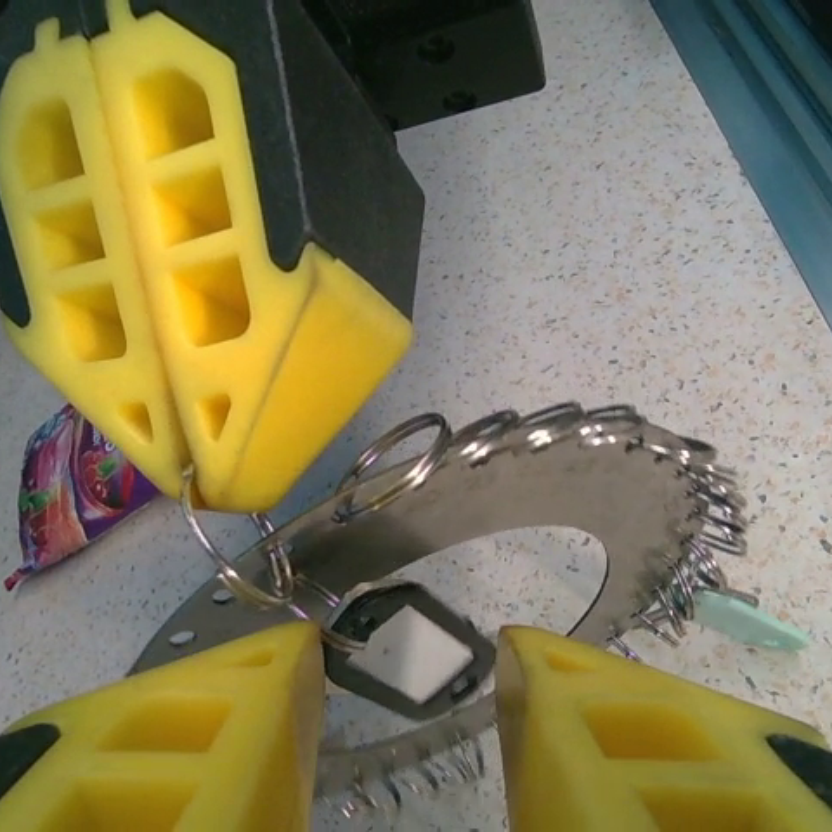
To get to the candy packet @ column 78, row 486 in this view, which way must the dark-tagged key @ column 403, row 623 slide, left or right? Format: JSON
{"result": "left"}

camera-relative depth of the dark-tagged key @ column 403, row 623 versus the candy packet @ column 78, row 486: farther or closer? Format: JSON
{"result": "closer"}

